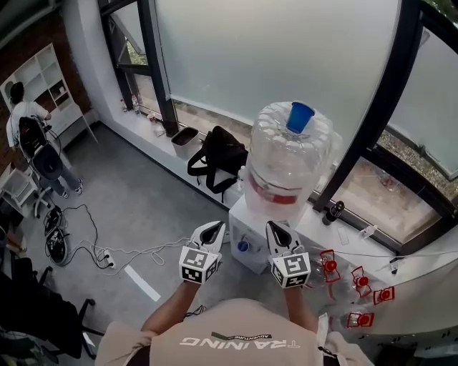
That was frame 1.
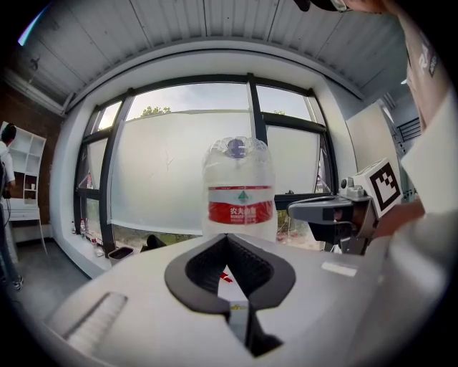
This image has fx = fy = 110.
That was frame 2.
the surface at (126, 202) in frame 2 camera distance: 91 centimetres
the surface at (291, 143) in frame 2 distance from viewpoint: 106 centimetres
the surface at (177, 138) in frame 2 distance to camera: 99 centimetres
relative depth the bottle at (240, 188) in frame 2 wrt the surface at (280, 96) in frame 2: -86 centimetres
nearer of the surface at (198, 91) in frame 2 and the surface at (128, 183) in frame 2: the surface at (128, 183) in frame 2
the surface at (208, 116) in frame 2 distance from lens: 102 centimetres
